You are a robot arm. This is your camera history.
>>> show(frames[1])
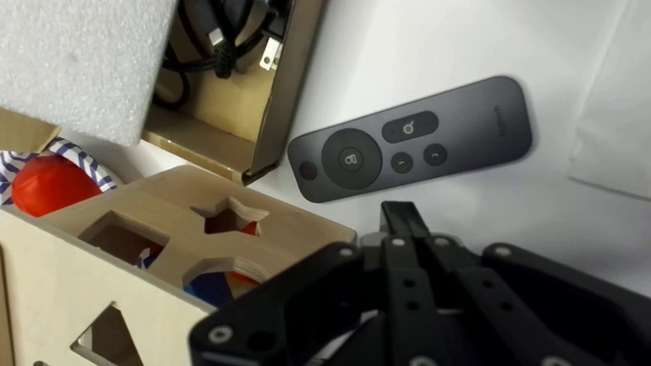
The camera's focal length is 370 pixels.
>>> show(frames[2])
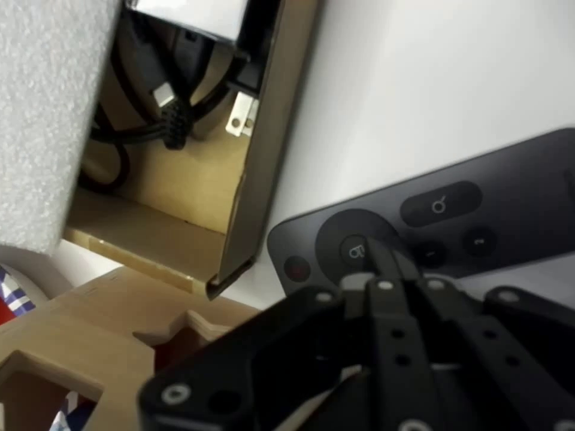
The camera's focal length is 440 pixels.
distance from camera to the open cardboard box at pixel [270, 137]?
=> 18.1 cm.
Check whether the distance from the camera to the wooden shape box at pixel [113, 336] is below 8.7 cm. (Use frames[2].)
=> No.
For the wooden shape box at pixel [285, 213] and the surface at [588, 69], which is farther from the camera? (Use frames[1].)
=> The wooden shape box at pixel [285, 213].
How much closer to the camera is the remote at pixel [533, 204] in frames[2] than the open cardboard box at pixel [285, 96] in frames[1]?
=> 5.2 cm.
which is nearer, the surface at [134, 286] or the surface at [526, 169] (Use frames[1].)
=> The surface at [134, 286].
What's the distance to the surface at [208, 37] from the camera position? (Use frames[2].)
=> 16.2 cm.
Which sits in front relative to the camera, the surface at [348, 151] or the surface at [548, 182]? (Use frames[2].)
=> The surface at [548, 182].
